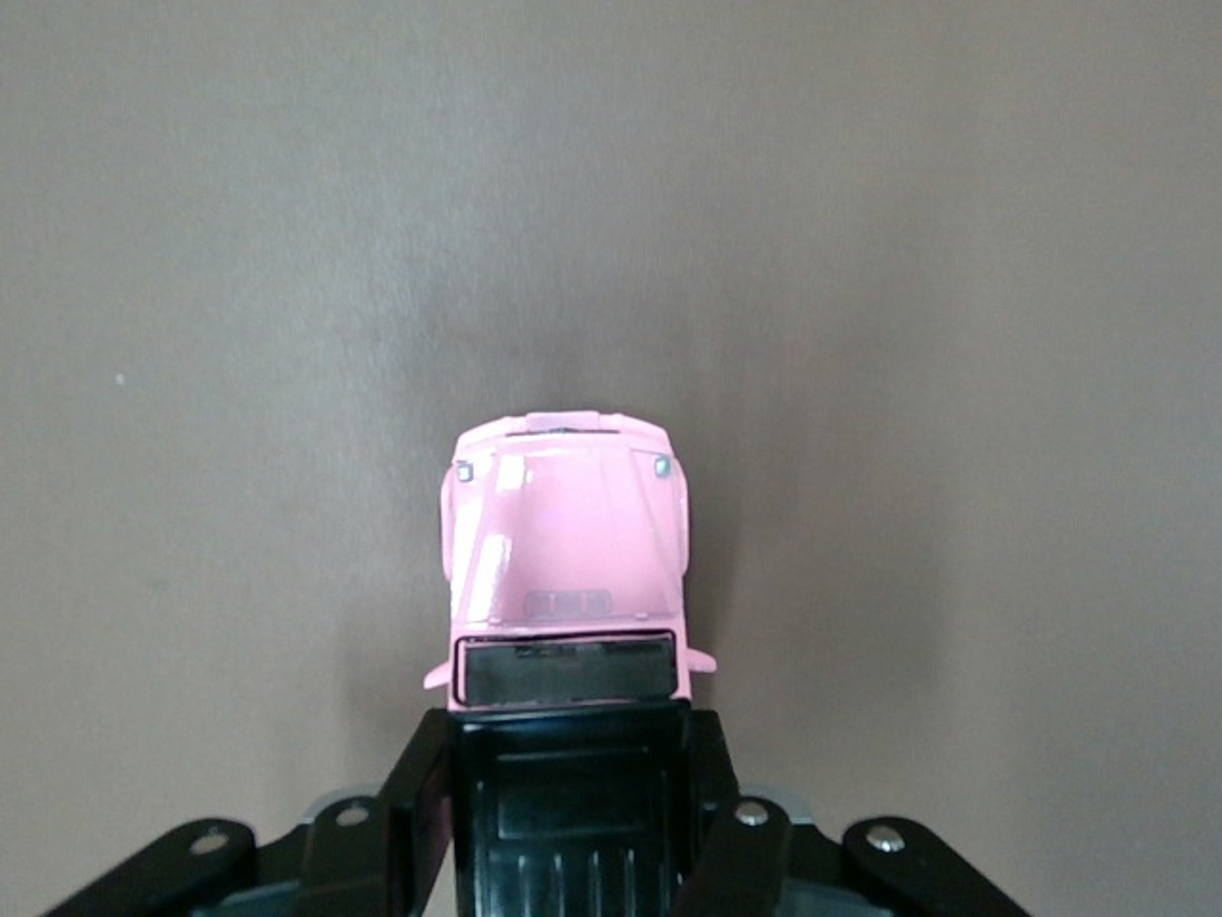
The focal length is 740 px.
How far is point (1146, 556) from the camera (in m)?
0.181
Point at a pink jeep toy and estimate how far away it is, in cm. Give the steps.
Pixel: (562, 505)
Edges: (556, 414), (571, 704)
Size in the image = √((571 − 556)² + (704 − 414)²) = 290 px
Actual size ≈ 5.7 cm
Distance = focal length × actual size / size in the image = 740 × 5.7 / 290 = 14.5 cm
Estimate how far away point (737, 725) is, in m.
0.177
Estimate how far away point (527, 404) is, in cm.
16.7
